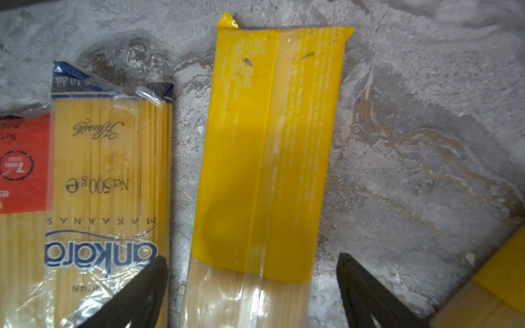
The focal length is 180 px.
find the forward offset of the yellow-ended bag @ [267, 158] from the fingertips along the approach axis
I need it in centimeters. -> approx. 3.9 cm
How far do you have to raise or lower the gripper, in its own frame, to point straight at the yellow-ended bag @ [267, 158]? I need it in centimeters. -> 3.8 cm up
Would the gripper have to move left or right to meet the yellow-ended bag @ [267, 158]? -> right
